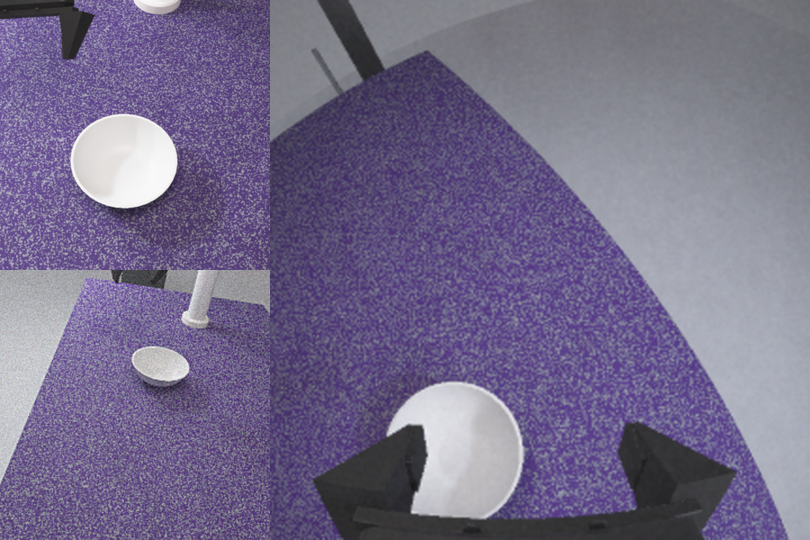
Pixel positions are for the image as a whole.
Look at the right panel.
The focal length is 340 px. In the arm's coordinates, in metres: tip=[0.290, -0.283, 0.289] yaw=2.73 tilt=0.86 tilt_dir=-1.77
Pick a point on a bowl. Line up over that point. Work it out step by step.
Bowl: at (465, 450)
Spot straight below the gripper: (562, 460)
Offset right in the picture ≈ -0.099 m
Offset up in the picture ≈ 0.011 m
Picture right, in the arm's axes = (cos(yaw), sin(yaw)) = (cos(2.73), sin(2.73)) = (-0.916, 0.400)
Picture up, in the arm's axes = (-sin(yaw), cos(yaw)) = (-0.400, -0.916)
Move = offset right · picture right + offset up · picture up = -0.099 · (-0.916, 0.400) + 0.011 · (-0.400, -0.916) = (0.086, -0.050) m
New position = tip + move = (0.290, -0.283) + (0.086, -0.050) = (0.376, -0.333) m
Distance to move = √(0.086² + (-0.050)²) = 0.099 m
Lined up before moving (within 0.02 m)? 0.099 ≥ 0.02, so no
